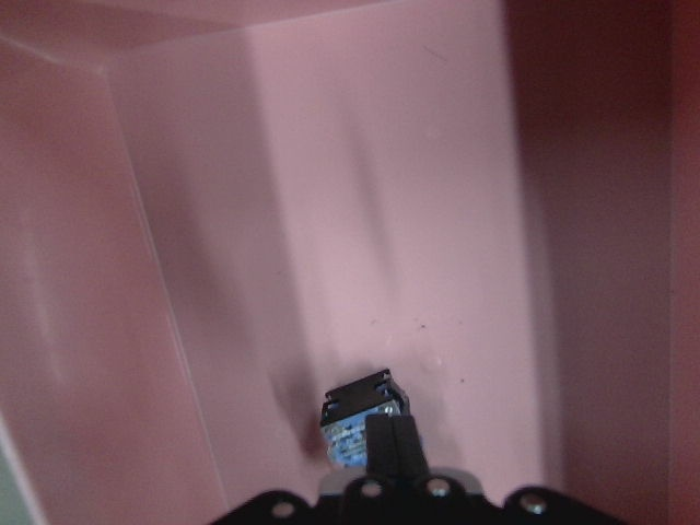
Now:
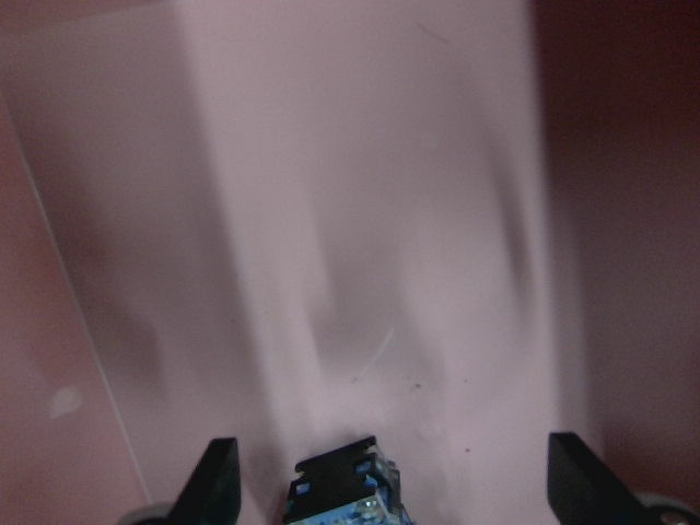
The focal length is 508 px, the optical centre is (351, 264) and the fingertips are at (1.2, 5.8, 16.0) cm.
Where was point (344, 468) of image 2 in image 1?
[366, 389]
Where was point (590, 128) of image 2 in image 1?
[552, 124]
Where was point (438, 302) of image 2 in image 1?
[439, 259]
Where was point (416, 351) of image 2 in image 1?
[422, 298]
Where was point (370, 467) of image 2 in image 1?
[386, 386]
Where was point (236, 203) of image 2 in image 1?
[287, 180]
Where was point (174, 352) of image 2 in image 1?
[231, 301]
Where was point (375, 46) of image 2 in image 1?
[392, 64]
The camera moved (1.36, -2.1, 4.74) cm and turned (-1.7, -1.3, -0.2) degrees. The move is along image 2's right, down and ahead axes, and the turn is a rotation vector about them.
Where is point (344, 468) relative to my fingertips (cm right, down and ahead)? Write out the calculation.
Match in image 1: (366, 389)
Lens distortion: small
Corrected for the turn = (366, 389) rotated by (1.7, 1.3, 0.2) degrees = (377, 373)
Parallax in y = 373 - 468 = -95 px
Pixels from centre = 373 - 264 = 109 px
Depth = (focal length * move down - pixels from centre * move ahead) / parallax = (508 * (-2.1) - 109 * 4.74) / (-95) = (-1066.8 - 516.66) / (-95) = -1583.46 / (-95) = 16.7 cm
Right of the camera = (x - centre x) * depth / focal length = (344 - 351) * 16.7 / 508 = -0.2 cm
Down from the camera = (y - centre y) * depth / focal length = (468 - 264) * 16.7 / 508 = 6.7 cm
Offset = (right, down, depth) - fingertips = (-0.2, 6.7, 16.7) - (1.2, 5.8, 16.0) = (-1.4, 0.9, 0.7) cm
Between the fingers? maybe
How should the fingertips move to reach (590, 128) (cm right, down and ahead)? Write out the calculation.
Match in image 1: (552, 124)
Lens distortion: small
Corrected for the turn = (552, 124) rotated by (1.7, 1.3, 0.2) degrees = (568, 107)
Parallax in x = 568 - 590 = -22 px
Pixels from centre = 568 - 351 = 217 px
Depth = (focal length * move right - pixels from centre * move ahead) / parallax = (508 * 1.36 - 217 * 4.74) / (-22) = (690.88 - 1028.58) / (-22) = -337.7 / (-22) = 15.3 cm
Right of the camera = (x - centre x) * depth / focal length = (590 - 351) * 15.3 / 508 = 7.2 cm
Down from the camera = (y - centre y) * depth / focal length = (128 - 264) * 15.3 / 508 = -4.1 cm
Offset = (right, down, depth) - fingertips = (7.2, -4.1, 15.3) - (1.2, 5.8, 16.0) = (6.0, -9.9, -0.7) cm
Between the fingers? no
